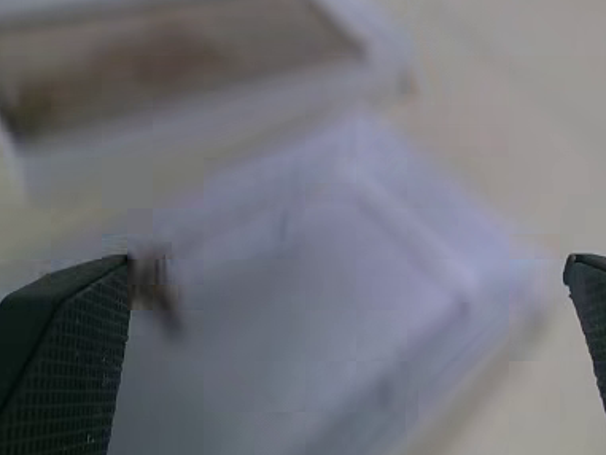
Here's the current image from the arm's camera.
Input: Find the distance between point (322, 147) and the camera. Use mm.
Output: 257 millimeters.
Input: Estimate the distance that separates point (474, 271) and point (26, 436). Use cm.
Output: 20.4 centimeters.
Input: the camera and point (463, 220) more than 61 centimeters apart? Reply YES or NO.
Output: NO.
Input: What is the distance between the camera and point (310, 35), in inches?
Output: 12.7 inches.
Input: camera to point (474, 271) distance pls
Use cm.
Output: 24.3 centimeters.
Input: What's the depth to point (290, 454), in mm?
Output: 184 millimeters.
